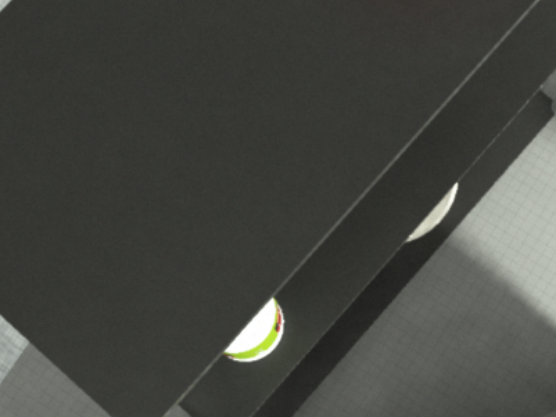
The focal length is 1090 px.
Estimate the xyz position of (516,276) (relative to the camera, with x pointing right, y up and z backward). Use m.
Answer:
(0.215, -0.061, -0.970)

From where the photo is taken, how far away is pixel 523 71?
73.7 centimetres

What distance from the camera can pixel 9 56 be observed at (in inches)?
19.30

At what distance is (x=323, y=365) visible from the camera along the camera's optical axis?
960 mm

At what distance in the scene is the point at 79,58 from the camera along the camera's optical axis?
0.487m

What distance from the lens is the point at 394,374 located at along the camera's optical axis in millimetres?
960

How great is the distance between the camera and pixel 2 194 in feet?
1.564

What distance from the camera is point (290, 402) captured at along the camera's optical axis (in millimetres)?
956

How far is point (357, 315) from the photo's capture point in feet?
3.174

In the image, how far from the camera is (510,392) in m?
0.948
